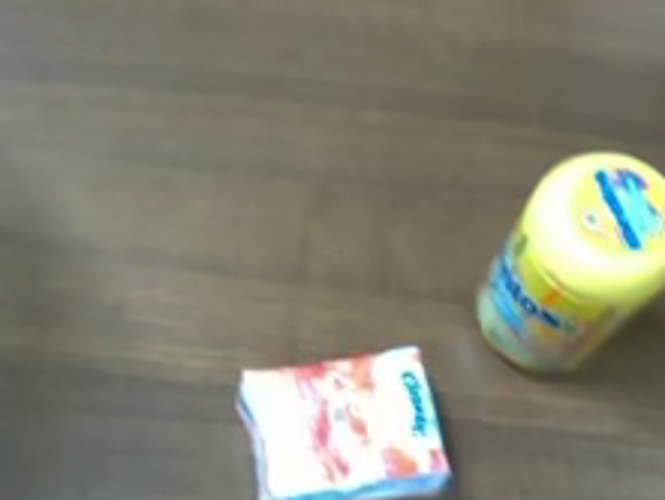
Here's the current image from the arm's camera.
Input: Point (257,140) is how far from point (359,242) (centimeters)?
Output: Approx. 6.9 cm
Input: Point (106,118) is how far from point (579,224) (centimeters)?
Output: Approx. 22.1 cm
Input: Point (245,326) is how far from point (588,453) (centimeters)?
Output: Approx. 15.3 cm
